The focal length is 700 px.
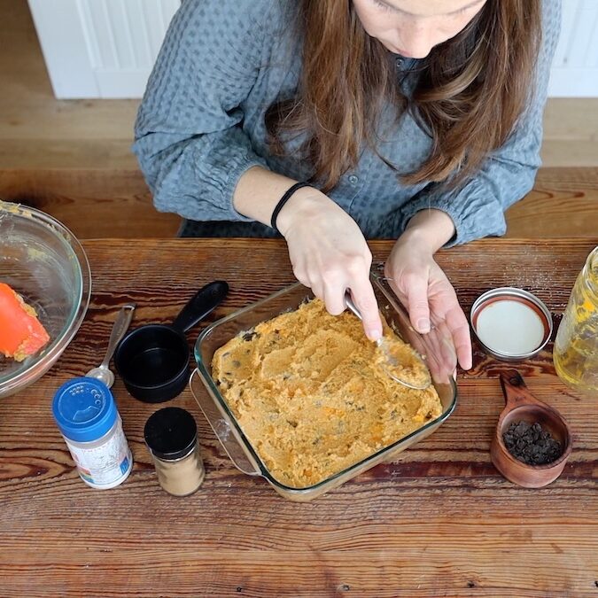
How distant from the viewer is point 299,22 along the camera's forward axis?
44.9 inches

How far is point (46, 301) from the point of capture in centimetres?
121

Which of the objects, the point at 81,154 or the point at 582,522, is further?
the point at 81,154

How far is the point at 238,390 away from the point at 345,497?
8.9 inches

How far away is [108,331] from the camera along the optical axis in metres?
1.19

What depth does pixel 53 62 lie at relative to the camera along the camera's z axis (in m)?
2.58

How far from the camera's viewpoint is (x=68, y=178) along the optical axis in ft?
5.51

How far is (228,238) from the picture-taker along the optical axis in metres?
1.30

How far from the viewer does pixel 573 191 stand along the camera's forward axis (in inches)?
69.1

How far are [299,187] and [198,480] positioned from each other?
51 cm

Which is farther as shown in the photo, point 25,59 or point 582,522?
point 25,59

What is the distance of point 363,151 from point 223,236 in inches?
14.4

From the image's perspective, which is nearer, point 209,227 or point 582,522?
point 582,522

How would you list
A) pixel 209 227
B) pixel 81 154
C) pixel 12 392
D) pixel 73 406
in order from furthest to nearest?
pixel 81 154 > pixel 209 227 > pixel 12 392 > pixel 73 406

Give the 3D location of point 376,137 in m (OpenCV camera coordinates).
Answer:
(0.14, -0.29, 1.26)

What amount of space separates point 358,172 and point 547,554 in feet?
2.41

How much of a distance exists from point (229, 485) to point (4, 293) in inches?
17.9

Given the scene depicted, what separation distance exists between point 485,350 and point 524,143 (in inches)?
16.9

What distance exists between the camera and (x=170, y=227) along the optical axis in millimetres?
1722

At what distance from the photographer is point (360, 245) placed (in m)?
1.10

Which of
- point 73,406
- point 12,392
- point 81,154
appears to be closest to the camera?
point 73,406

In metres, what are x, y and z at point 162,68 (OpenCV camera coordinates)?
(-0.24, -0.40, 1.23)

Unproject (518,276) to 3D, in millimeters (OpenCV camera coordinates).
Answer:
(397, -40, 1265)
